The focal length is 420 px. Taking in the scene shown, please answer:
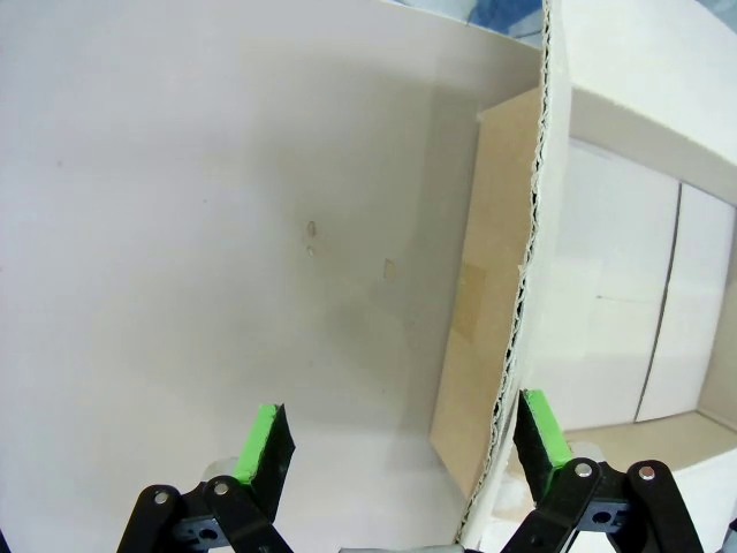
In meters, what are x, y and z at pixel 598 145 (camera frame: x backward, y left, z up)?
(-0.288, -0.184, 0.110)

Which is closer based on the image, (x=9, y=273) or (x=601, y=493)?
(x=601, y=493)

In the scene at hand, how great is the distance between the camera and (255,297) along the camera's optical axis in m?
0.268

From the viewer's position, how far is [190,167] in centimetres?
24.7

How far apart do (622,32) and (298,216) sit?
9.36 inches

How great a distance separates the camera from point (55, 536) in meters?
0.267

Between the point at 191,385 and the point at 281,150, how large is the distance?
172mm

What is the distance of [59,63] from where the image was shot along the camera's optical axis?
8.40 inches

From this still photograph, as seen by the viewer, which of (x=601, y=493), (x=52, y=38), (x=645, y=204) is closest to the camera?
(x=601, y=493)

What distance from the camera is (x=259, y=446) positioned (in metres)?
0.113

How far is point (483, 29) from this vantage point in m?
0.265

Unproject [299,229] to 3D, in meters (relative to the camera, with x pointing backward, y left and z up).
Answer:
(-0.266, 0.044, 0.034)

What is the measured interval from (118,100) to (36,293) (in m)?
0.151

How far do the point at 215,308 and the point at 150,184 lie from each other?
94mm

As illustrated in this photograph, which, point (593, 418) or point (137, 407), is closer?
point (137, 407)

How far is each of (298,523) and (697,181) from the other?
0.470 metres

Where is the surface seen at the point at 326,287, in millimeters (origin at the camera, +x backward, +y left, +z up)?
(-276, 28, -3)

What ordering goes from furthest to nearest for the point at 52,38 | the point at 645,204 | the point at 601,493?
the point at 645,204
the point at 52,38
the point at 601,493

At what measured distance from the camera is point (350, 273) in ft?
0.909

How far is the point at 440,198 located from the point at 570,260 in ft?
0.389

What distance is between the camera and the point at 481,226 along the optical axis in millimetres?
262

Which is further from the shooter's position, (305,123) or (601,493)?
(305,123)

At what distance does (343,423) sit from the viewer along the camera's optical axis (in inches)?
11.59
